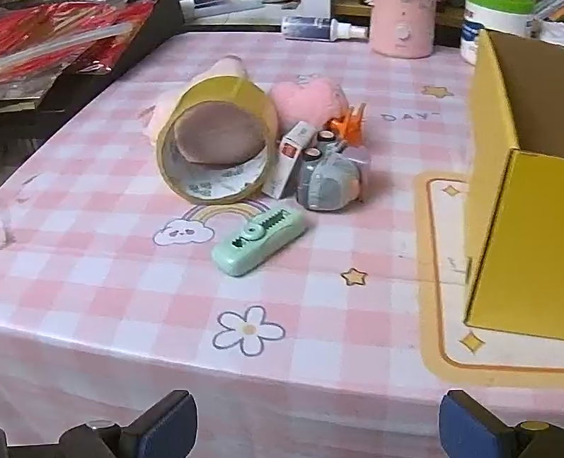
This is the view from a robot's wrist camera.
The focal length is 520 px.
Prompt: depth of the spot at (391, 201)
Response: Estimated at 40.0cm.

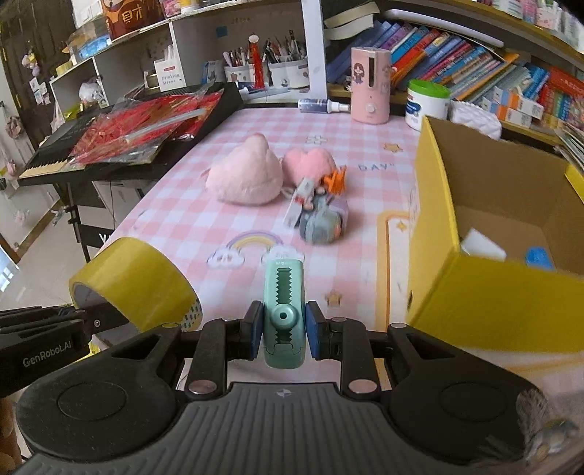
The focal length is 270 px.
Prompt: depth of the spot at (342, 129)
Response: Estimated at 51.2cm.

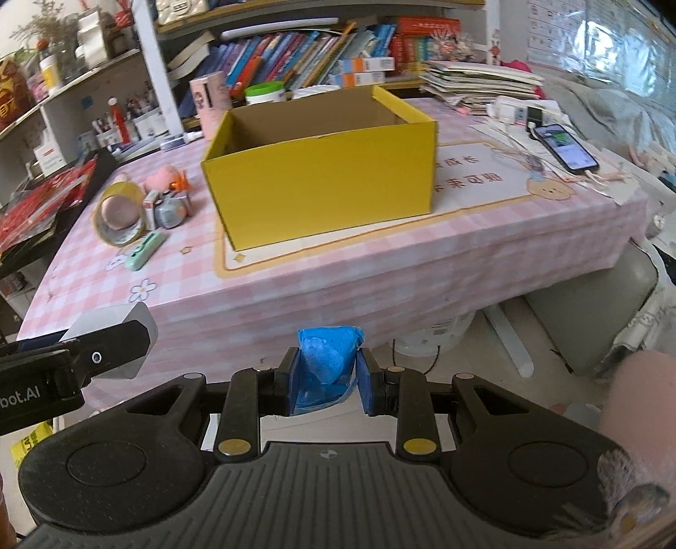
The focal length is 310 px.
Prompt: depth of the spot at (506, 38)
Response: Estimated at 87.5cm.

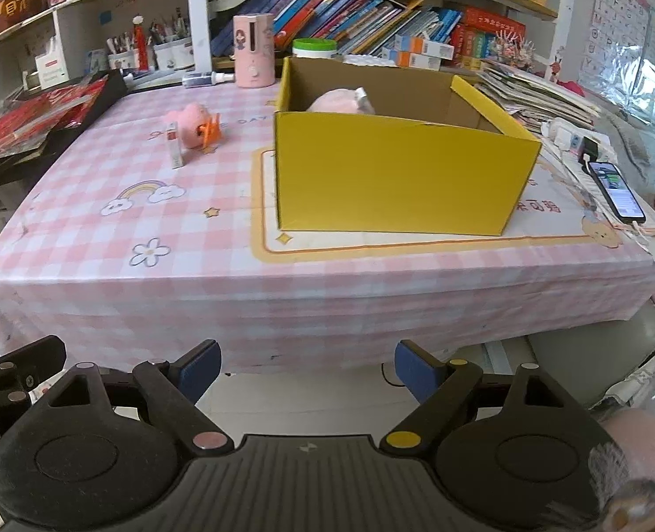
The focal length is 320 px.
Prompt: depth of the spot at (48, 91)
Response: Estimated at 52.8cm.

